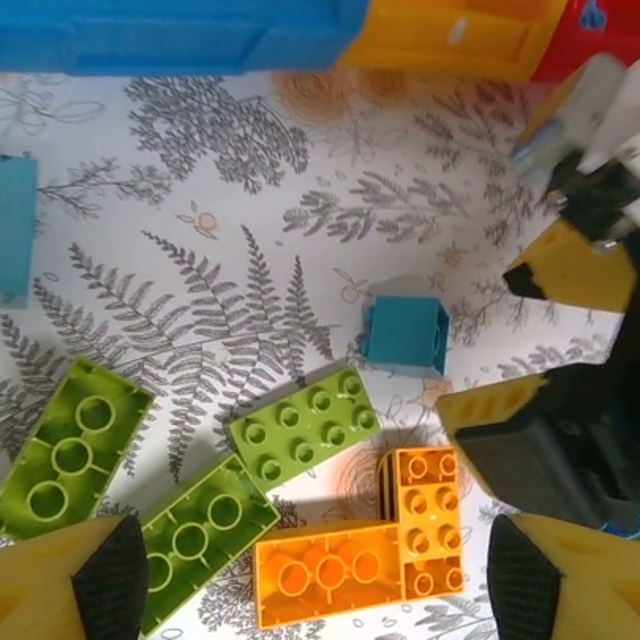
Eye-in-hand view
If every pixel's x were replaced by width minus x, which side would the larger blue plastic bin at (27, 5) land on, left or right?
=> Right.
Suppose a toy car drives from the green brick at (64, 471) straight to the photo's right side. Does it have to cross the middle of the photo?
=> Yes.
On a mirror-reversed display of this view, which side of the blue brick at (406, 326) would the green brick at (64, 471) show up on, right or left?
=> Right.
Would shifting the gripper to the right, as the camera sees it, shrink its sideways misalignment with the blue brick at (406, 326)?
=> Yes.
